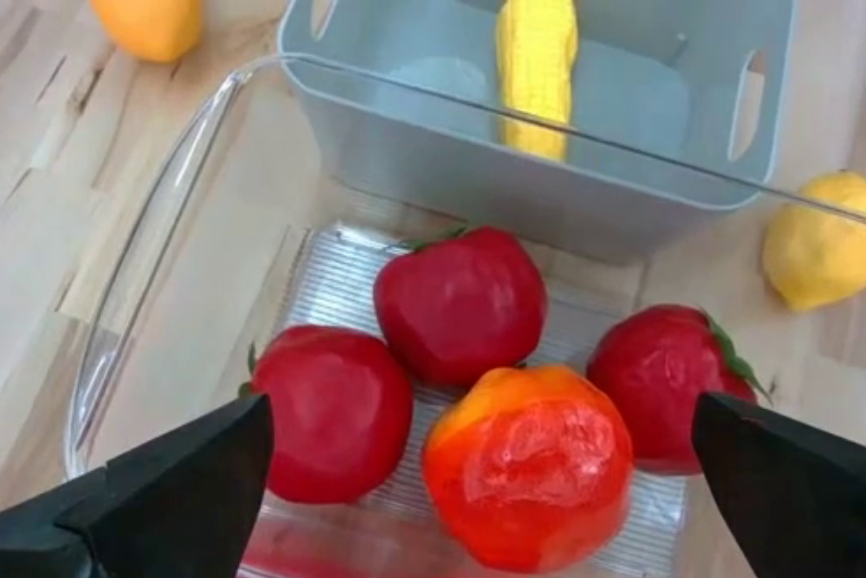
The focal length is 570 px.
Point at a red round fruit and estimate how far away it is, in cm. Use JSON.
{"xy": [666, 360], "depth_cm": 20.8}
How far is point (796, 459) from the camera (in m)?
0.080
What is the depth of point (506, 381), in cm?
19.7
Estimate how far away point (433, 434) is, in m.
0.203
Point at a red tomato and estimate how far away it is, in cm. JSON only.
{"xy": [458, 289], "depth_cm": 21.1}
